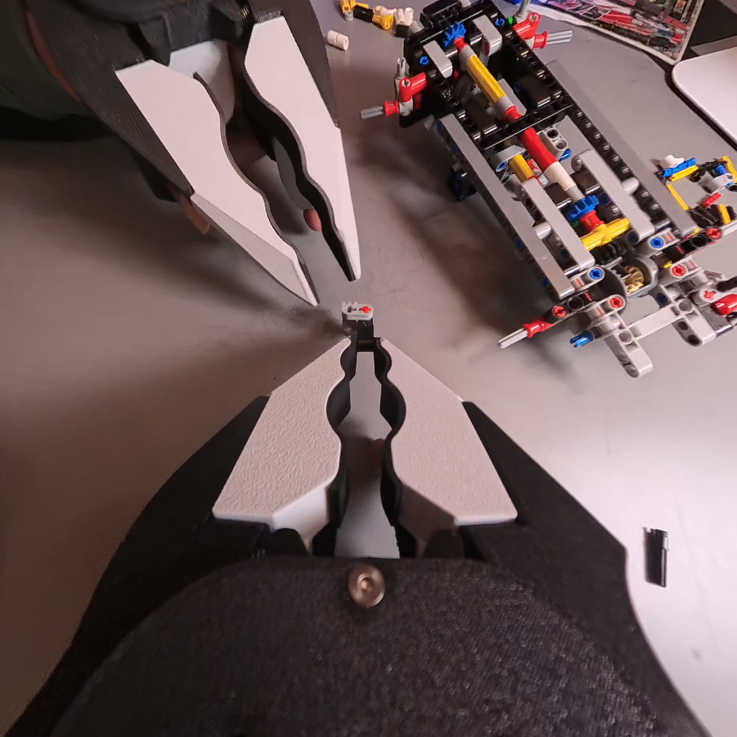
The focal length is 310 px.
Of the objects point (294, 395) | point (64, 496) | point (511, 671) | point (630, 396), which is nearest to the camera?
point (511, 671)

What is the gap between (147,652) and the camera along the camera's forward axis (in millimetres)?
43

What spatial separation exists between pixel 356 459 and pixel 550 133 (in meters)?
0.206

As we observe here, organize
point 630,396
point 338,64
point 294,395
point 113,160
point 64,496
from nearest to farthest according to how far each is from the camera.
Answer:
point 294,395
point 64,496
point 630,396
point 113,160
point 338,64

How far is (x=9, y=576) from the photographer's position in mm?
129

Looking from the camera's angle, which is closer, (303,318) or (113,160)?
(303,318)

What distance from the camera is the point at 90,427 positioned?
0.150 meters

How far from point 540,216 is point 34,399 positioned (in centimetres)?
26.9

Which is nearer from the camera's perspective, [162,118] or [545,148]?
[162,118]

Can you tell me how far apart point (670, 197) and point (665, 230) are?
0.018m

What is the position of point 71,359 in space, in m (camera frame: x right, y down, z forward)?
(-0.154, -0.004, 0.160)

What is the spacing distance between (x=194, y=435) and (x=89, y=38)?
0.491ft

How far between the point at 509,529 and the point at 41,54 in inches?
10.86

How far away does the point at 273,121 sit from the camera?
0.131 meters

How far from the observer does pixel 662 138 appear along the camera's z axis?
0.241 meters

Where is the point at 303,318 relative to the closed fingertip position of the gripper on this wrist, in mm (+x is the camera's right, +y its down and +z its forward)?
(-37, -14, 23)

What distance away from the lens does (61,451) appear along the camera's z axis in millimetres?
146

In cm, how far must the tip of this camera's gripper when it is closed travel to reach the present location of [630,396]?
14.9

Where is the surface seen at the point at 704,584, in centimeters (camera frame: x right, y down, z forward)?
(15.5, 10.0, 14.3)

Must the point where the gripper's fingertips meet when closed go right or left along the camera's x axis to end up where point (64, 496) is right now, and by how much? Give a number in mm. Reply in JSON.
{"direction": "left", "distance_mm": 138}

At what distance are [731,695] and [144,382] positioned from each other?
0.299 metres

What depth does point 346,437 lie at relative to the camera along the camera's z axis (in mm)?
155

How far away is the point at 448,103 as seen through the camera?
0.554 ft

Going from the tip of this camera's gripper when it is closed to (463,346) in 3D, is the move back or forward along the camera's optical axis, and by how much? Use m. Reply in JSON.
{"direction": "forward", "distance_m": 0.023}

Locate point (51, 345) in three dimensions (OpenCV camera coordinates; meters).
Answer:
(-0.166, -0.012, 0.162)

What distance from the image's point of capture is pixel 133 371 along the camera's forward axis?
0.160 meters

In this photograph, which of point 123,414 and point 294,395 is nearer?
point 294,395
